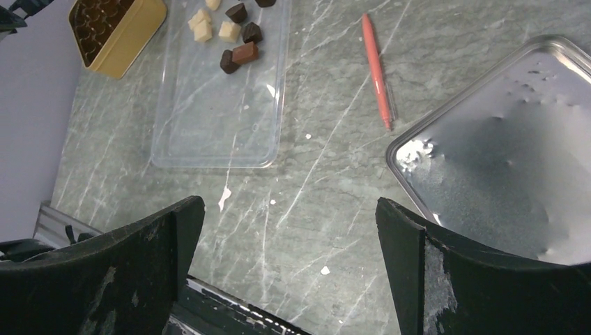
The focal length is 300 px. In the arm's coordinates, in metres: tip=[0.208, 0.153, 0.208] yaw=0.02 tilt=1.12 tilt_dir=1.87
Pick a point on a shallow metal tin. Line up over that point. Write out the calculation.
Shallow metal tin: at (489, 163)
Going straight down, the gripper lands at: (390, 212)
Offset right in the picture: about 0.094 m
Offset up in the picture: about 0.043 m
Picture right, in the arm's axes = (cos(yaw), sin(yaw)) = (cos(0.02), sin(0.02)) = (1.000, 0.020)
Picture up, in the arm's axes = (-sin(yaw), cos(yaw)) = (-0.020, 1.000)
Move = offset right * picture right + offset up * picture up = 0.094 * (1.000, 0.020) + 0.043 * (-0.020, 1.000) = (0.093, 0.045) m
Target = tip + move = (0.208, 0.153) + (0.093, 0.045) = (0.301, 0.198) m
Distance to move = sqrt(0.093^2 + 0.045^2) = 0.103 m
Lined up to begin with (within 0.02 m)? 0.103 >= 0.02, so no
